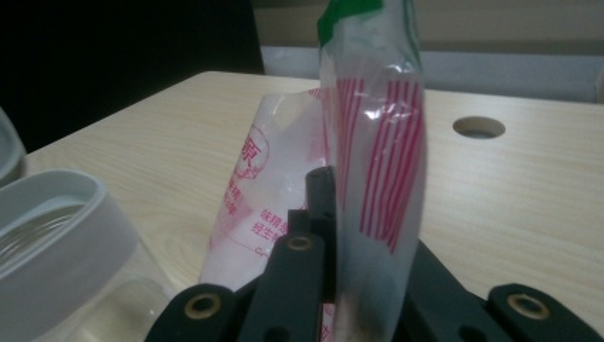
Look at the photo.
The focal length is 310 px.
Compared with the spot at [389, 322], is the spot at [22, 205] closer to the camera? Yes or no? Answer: no
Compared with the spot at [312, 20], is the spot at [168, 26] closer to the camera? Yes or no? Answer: yes
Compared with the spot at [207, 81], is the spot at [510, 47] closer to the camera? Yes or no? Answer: no
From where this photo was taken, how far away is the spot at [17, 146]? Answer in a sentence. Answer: The spot at [17, 146] sits about 180 millimetres away.
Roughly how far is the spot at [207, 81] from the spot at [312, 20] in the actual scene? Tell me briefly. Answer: About 1339 millimetres apart.
